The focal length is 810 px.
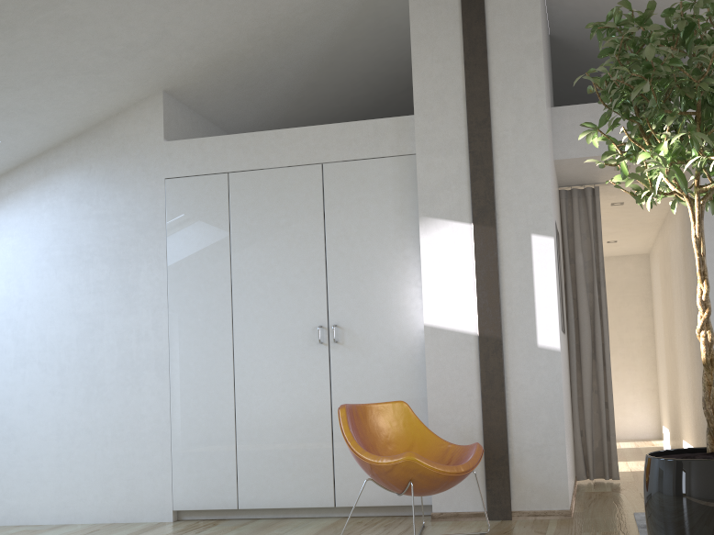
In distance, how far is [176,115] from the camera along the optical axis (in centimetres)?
587

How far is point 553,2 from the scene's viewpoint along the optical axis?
5.90m

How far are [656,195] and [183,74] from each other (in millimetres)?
3782

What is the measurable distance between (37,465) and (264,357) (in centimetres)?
174

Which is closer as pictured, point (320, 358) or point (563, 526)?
point (563, 526)

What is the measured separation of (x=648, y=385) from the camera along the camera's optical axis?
31.7 feet

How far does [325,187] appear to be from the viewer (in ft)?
17.4

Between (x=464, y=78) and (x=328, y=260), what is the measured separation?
1.40m

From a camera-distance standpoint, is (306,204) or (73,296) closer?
(306,204)

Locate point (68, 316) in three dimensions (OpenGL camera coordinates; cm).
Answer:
(-192, -33, -569)

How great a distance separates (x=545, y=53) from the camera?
208 inches

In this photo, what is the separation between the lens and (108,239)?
18.6 feet

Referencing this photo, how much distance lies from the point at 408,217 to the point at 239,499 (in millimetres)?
2078

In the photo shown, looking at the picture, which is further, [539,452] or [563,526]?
[539,452]

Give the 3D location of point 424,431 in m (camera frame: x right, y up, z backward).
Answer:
(0.38, -0.92, -4.52)

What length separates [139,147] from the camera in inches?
225

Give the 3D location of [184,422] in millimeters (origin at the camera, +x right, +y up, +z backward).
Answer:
(-1108, -1007, -5365)

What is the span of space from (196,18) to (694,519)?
13.6 ft

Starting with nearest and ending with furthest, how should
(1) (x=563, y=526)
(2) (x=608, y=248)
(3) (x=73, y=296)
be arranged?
(1) (x=563, y=526) < (3) (x=73, y=296) < (2) (x=608, y=248)

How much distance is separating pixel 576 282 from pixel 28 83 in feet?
12.9

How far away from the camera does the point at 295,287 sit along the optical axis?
5.27m

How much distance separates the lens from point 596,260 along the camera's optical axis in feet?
20.3

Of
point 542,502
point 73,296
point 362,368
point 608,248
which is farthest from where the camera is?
point 608,248
